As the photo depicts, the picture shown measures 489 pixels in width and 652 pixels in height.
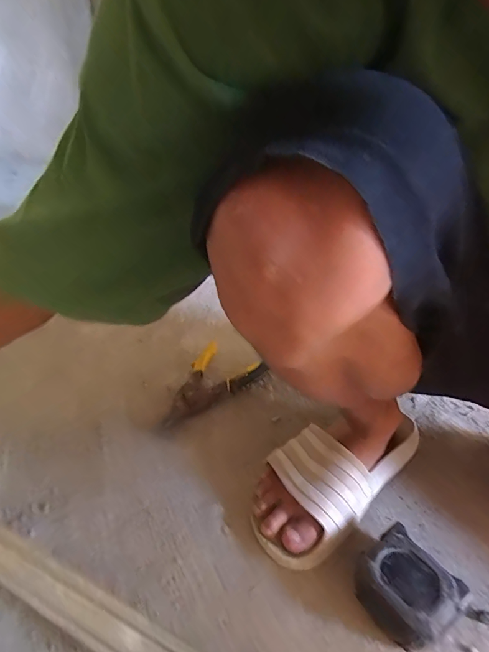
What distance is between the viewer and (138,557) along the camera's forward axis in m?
0.400

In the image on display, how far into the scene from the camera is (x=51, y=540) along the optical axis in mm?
407

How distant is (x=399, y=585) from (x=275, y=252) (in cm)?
34.9

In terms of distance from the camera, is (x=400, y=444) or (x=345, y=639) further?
(x=400, y=444)

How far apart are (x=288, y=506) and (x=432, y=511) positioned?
0.568ft

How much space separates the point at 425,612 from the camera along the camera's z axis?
320mm

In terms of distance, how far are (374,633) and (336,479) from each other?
0.132 meters

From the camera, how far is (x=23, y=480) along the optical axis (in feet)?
1.562

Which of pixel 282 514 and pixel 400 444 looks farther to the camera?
pixel 400 444

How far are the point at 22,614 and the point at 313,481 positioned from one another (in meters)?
0.302

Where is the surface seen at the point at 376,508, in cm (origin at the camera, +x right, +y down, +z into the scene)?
(15.4, 21.3, 44.5)

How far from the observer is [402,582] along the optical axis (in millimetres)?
344

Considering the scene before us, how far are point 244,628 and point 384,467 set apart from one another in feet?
0.776

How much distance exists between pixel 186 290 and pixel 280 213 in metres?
0.240

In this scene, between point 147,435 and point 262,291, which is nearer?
point 262,291

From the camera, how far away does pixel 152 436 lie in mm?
546

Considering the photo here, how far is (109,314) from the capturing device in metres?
0.352

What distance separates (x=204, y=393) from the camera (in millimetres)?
607

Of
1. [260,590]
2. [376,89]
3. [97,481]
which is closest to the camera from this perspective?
[376,89]

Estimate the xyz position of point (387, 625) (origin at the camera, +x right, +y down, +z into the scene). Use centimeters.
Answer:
(12.3, 25.7, 32.8)

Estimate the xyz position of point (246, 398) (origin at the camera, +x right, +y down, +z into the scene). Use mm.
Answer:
(2, 115, 608)

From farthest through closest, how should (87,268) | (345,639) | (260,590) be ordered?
(260,590), (345,639), (87,268)

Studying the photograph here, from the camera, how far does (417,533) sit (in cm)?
42.8
